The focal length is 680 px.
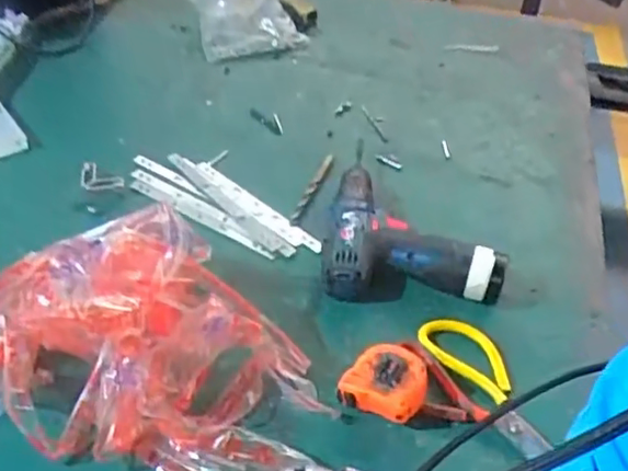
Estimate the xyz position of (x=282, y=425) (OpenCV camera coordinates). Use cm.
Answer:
(-2.7, 16.4, 57.7)

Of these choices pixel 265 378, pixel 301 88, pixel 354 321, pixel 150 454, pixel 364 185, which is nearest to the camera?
pixel 150 454

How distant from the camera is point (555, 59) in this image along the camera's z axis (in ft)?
3.33

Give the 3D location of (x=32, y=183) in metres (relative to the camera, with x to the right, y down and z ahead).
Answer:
(-0.320, -0.059, 0.779)

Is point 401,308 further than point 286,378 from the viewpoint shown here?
Yes

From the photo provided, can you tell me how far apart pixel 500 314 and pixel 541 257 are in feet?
0.35

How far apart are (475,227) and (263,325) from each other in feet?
0.95

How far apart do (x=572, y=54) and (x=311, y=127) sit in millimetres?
463

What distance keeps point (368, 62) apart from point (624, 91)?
48.70 inches

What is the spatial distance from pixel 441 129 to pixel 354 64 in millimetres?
169

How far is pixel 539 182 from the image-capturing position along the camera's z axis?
0.85 meters

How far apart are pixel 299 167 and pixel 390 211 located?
0.809 feet

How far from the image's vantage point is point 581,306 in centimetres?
70.2

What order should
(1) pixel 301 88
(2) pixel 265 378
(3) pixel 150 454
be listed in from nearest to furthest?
(3) pixel 150 454 → (2) pixel 265 378 → (1) pixel 301 88

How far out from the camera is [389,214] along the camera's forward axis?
735mm

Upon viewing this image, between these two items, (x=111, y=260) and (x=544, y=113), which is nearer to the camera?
(x=111, y=260)

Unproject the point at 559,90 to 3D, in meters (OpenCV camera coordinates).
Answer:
(0.366, -0.216, 1.004)

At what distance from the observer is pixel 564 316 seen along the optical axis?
692 millimetres

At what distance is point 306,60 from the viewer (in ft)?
3.23

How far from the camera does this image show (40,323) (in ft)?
1.80

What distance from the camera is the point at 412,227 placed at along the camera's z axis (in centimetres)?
72.9

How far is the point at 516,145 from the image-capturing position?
36.30 inches

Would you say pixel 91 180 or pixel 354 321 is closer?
pixel 354 321
